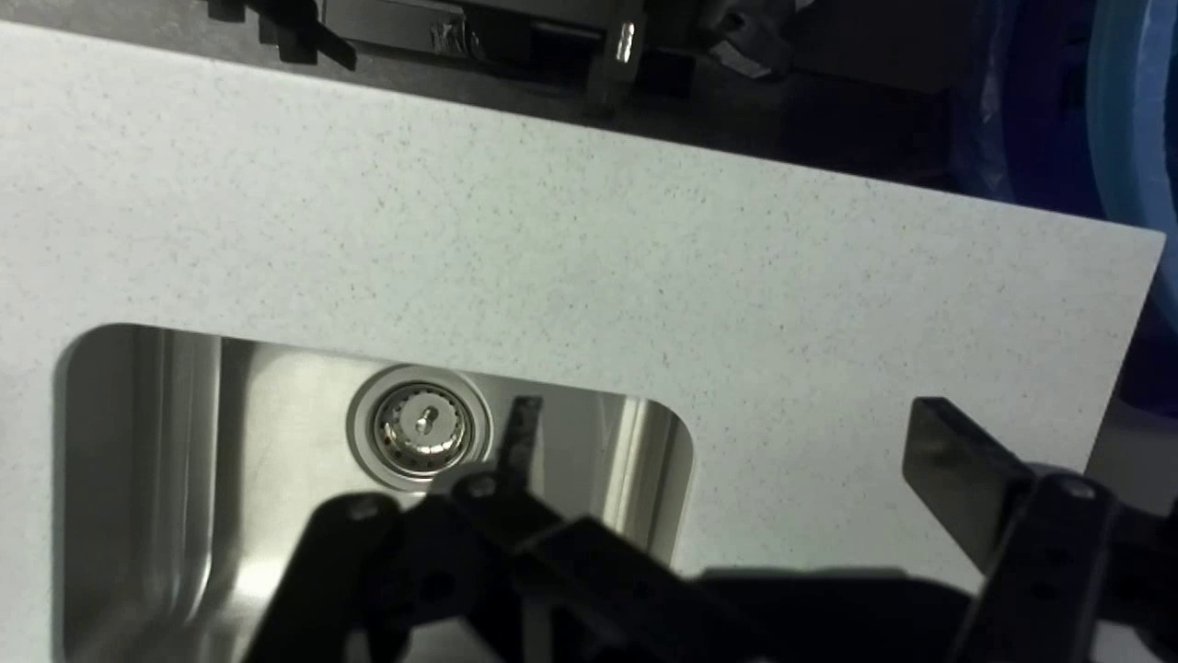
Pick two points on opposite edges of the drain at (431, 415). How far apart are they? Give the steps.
True span ≈ 11.9 cm
Edge pixels: (355, 455), (477, 392)
Span in pixels = √((477 − 355)² + (455 − 392)²) = 137 px
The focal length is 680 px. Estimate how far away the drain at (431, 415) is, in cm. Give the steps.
Distance from the camera = focal length × true span / span in pixels = 680 × 11.9 / 137 = 59.1 cm
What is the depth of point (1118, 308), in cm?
41.4
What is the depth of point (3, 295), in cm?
38.0
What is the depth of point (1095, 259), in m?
0.406
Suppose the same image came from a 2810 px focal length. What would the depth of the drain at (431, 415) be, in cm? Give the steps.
Distance from the camera = focal length × true span / span in pixels = 2810 × 11.9 / 137 = 244.1 cm
